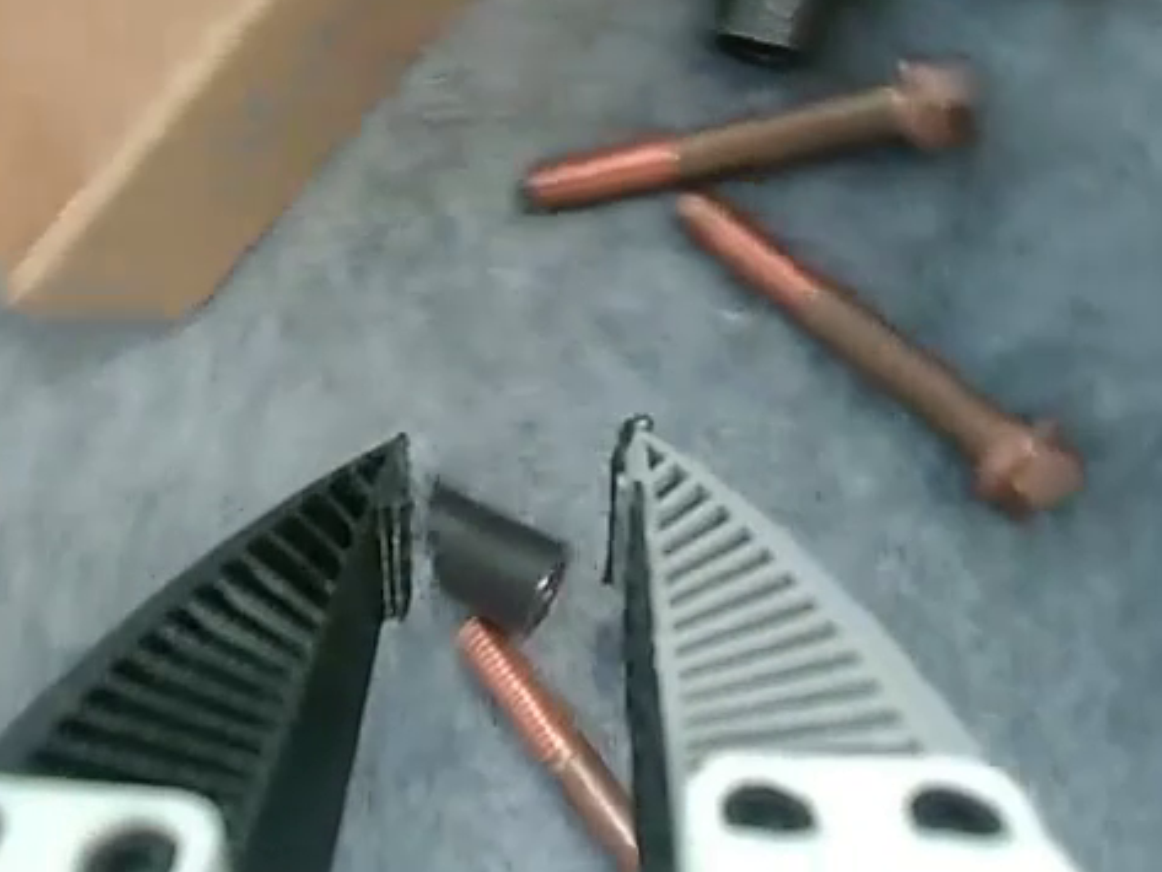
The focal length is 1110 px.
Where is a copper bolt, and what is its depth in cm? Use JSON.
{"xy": [546, 728], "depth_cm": 19.5}
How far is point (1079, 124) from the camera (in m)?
0.177
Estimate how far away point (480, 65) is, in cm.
21.4
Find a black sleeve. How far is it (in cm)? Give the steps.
Pixel: (502, 556)
Opposite edges: (463, 602), (507, 514)
Apparent size = sqrt((507 - 463)^2 + (602 - 514)^2) = 98 px
True size ≈ 1.8 cm
Distance from the camera = focal length * true size / apparent size = 1110 * 1.8 / 98 = 20.4 cm
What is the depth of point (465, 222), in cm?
21.3
